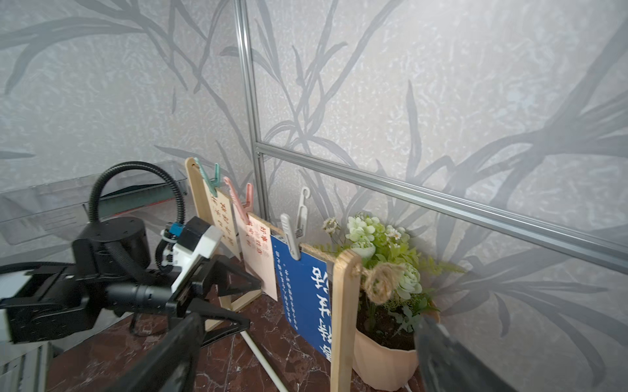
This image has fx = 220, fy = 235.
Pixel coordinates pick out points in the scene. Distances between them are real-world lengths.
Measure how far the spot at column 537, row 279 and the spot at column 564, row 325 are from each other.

8.4 cm

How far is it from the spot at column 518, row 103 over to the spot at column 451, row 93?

9.8 cm

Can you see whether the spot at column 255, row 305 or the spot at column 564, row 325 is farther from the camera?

the spot at column 255, row 305

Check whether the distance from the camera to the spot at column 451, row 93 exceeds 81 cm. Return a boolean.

false

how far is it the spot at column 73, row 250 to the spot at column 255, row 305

52.0 cm

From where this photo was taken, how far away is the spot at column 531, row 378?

45.2 cm

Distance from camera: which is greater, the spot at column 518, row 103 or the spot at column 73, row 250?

the spot at column 518, row 103

